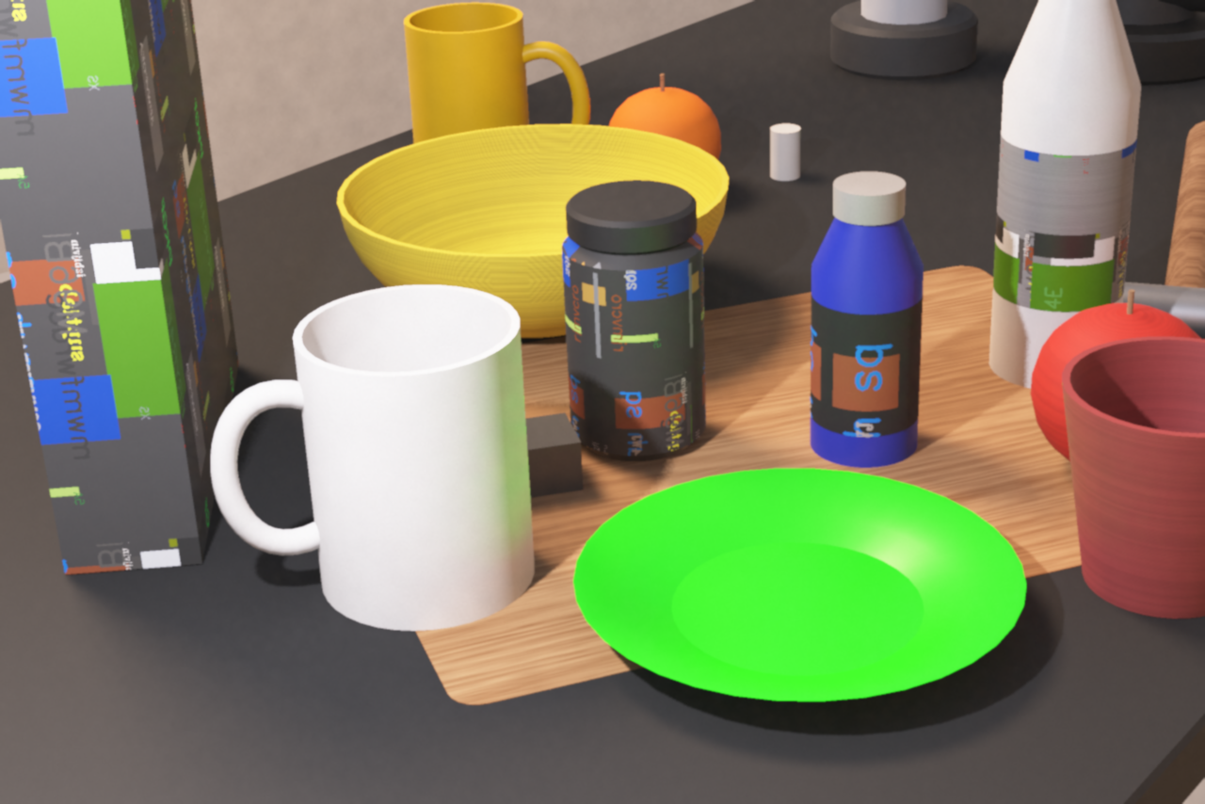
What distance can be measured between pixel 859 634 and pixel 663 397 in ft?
0.541

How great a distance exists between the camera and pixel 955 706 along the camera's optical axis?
68.6 cm

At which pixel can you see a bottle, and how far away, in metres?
[866,327], 0.819 metres

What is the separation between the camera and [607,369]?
0.839 m

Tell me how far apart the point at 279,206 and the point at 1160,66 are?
601 mm

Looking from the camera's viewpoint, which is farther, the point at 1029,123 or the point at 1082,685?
the point at 1029,123

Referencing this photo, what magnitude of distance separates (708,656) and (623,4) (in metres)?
3.434

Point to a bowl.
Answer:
(506,207)

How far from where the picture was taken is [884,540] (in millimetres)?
776

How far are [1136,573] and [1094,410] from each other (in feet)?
0.221

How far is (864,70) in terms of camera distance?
137.0cm

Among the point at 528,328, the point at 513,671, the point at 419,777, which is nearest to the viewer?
the point at 419,777

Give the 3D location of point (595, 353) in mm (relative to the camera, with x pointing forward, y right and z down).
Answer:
(839, -3, -21)

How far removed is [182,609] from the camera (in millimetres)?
765

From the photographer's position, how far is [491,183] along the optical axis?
3.564ft

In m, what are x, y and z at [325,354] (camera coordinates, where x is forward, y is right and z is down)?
(0.760, -0.108, -0.018)

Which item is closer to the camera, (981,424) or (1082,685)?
(1082,685)

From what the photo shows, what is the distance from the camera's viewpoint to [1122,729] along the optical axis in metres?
0.670

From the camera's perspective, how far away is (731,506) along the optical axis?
31.34 inches
